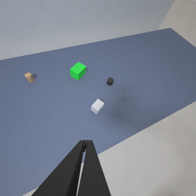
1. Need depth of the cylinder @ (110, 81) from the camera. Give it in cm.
Estimated at 50.6 cm.
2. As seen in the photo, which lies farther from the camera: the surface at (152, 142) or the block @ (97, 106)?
It's the surface at (152, 142).
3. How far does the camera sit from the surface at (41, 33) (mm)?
About 605 mm.
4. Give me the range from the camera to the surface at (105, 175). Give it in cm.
89.3 cm.
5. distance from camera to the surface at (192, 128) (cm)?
Close to 121.5 cm.
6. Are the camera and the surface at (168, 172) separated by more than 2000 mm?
No
